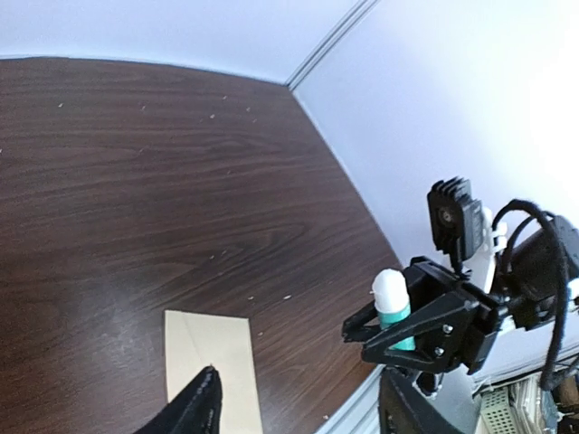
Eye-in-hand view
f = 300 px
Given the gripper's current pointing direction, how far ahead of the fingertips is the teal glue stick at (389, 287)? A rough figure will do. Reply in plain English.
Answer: To be level with the teal glue stick at (389, 287), the gripper must still advance 0.09 m.
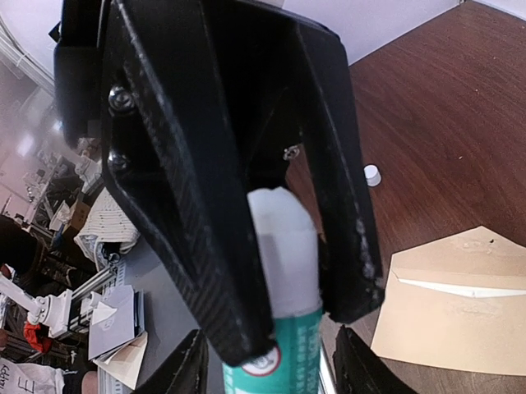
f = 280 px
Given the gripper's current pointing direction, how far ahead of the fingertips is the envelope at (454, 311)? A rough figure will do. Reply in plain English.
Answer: To be level with the envelope at (454, 311), the gripper must still advance 0.11 m.
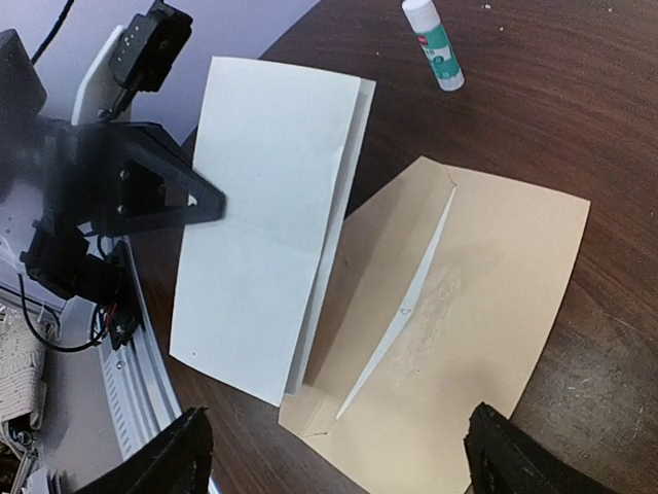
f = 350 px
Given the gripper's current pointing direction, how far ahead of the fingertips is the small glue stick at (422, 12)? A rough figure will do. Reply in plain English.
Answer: To be level with the small glue stick at (422, 12), the gripper must still advance 0.20 m.
